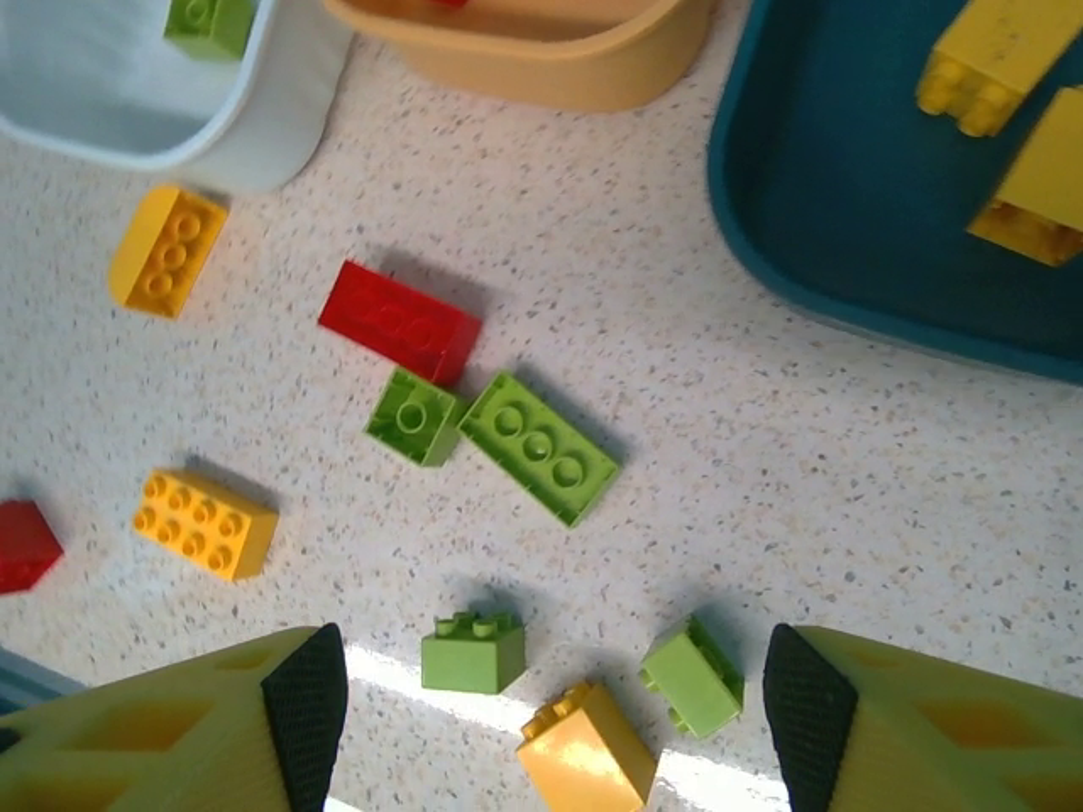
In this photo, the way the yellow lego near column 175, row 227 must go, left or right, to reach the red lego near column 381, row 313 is right.
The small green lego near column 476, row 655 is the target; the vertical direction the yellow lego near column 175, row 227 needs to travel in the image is down.
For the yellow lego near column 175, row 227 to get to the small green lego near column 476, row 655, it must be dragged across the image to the right.
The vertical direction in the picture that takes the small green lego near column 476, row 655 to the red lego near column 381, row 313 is up.
